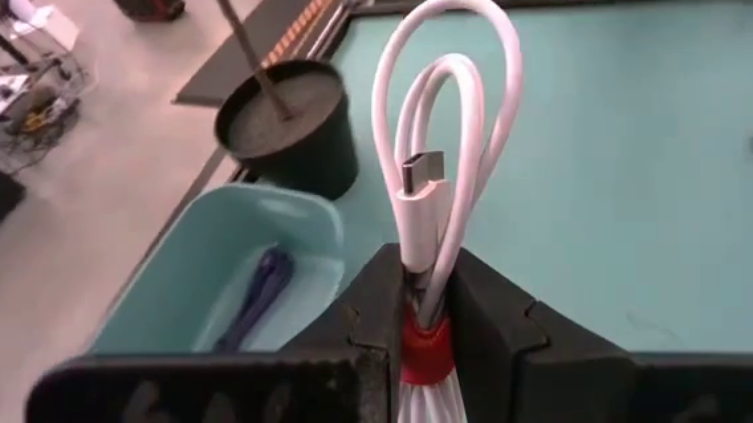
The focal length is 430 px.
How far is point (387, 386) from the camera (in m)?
0.064
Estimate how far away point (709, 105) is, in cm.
35.4
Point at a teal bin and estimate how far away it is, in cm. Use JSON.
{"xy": [176, 308], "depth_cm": 34.6}
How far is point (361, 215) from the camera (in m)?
0.386
